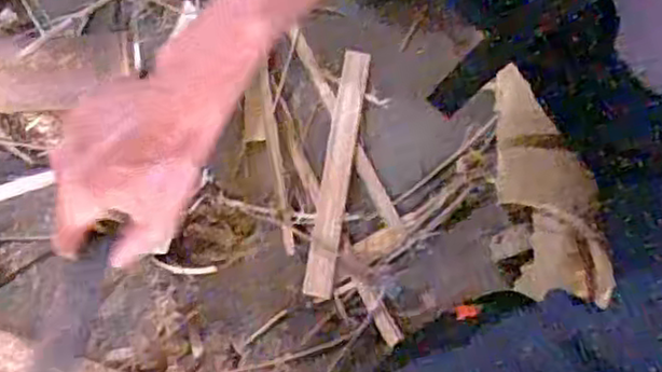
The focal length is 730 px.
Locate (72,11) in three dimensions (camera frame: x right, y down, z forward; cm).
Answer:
(-24.1, -16.4, 64.3)

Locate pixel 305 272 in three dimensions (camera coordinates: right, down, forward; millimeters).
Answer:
(-25, 73, 638)

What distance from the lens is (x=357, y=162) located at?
68.2 centimetres

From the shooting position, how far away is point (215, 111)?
0.393 m

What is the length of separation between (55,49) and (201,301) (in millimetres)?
252

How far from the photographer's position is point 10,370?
0.526 m

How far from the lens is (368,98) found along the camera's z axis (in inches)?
27.39

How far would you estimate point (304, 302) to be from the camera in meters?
0.631

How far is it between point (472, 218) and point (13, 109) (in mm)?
415

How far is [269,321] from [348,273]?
80mm

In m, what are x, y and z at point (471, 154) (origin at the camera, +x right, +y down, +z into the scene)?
(0.120, -0.030, 0.701)

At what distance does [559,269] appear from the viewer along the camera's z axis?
22.39 inches

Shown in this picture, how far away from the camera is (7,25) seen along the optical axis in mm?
625

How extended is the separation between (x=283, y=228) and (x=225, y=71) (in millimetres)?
273

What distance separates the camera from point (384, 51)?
70.1cm

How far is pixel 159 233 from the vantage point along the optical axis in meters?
0.410

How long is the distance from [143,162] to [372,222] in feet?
1.027
